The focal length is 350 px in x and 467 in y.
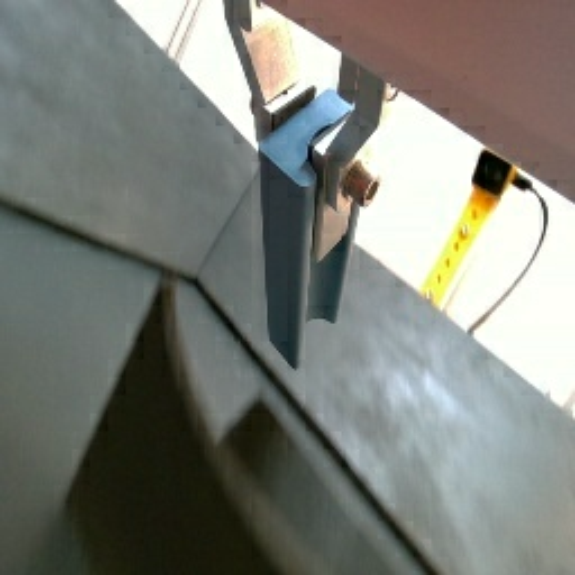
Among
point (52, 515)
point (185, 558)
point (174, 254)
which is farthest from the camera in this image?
point (174, 254)

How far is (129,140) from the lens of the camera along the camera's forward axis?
0.36 metres

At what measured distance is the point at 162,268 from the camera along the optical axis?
1.280ft

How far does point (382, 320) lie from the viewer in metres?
0.40

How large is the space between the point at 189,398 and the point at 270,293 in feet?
0.23

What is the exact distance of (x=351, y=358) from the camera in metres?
0.37

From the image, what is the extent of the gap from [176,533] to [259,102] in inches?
4.41

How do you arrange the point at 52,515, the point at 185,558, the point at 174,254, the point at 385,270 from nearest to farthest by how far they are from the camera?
1. the point at 185,558
2. the point at 52,515
3. the point at 174,254
4. the point at 385,270

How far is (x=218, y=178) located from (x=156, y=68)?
127 millimetres

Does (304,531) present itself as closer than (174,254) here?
Yes

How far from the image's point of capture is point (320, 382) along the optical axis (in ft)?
1.14

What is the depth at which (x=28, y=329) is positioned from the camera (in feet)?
0.61

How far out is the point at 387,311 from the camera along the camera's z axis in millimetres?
409

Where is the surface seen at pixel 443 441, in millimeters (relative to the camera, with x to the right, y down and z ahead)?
(149, 104, 319)

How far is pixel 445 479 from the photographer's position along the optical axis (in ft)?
0.98

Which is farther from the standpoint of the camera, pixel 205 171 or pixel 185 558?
pixel 205 171

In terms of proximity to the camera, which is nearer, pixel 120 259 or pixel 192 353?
pixel 192 353

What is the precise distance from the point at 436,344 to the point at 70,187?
0.38m

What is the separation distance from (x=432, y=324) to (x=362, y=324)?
82 mm

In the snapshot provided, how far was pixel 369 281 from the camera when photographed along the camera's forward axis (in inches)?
17.22

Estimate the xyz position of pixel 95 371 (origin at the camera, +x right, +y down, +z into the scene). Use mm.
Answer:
(-105, 35, 198)

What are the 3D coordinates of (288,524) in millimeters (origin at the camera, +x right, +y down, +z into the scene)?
(4, 89, 176)

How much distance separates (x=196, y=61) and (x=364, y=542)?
36.12 inches
